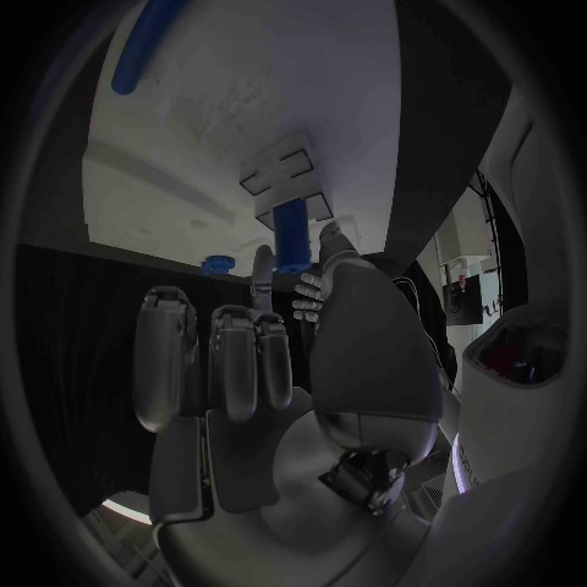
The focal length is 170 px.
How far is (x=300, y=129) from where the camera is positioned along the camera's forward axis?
8.6 centimetres

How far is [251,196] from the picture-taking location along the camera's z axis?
0.486 ft

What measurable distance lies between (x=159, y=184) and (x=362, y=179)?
17.4 cm

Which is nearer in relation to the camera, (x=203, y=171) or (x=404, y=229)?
(x=203, y=171)

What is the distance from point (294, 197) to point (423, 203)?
15.9 centimetres

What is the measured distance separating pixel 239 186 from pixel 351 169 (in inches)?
3.89

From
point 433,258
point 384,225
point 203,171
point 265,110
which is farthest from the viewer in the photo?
point 433,258

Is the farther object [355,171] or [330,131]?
[355,171]

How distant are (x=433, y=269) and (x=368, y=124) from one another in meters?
1.552

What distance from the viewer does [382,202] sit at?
0.155 metres

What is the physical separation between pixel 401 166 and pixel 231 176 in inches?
5.73

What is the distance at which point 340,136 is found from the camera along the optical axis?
0.293 ft

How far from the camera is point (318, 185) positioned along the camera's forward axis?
113 millimetres

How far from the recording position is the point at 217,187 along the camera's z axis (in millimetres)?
131

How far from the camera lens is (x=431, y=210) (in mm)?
156

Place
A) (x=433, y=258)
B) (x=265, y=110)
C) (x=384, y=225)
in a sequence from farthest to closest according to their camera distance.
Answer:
(x=433, y=258)
(x=384, y=225)
(x=265, y=110)

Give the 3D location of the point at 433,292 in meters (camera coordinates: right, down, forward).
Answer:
(1.189, 0.004, 1.049)

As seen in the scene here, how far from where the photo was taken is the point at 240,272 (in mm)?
420

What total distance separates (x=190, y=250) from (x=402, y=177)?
306 mm

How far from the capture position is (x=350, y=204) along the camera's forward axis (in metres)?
0.162

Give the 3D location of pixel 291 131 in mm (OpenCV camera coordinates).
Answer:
(2, -84, 87)

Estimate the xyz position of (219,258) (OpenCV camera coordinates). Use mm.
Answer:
(-131, -51, 293)

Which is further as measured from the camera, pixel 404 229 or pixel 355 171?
pixel 404 229
